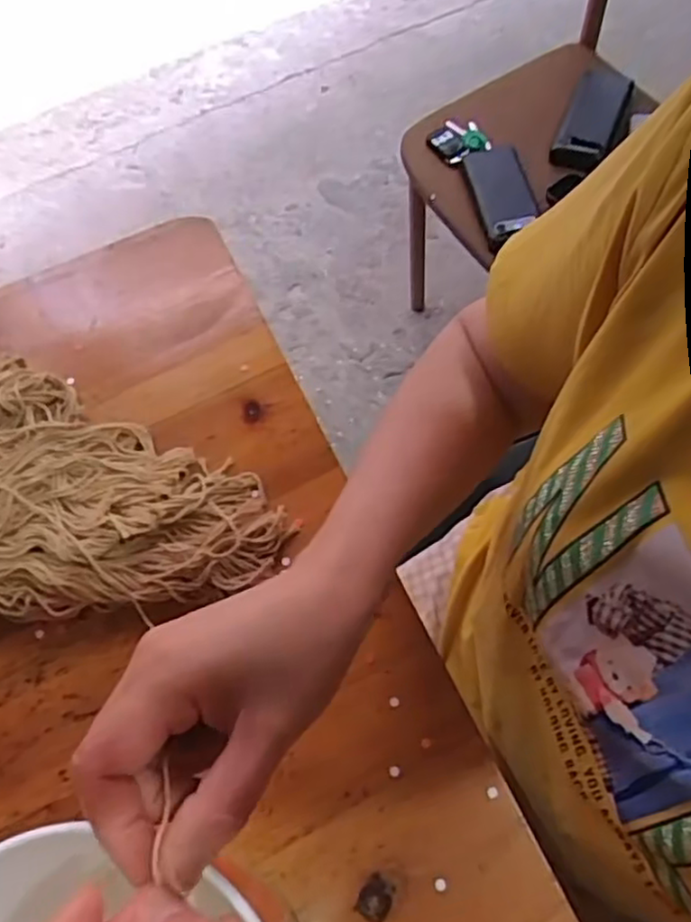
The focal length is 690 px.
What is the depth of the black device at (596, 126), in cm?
92.9
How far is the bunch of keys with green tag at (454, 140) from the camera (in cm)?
94.3
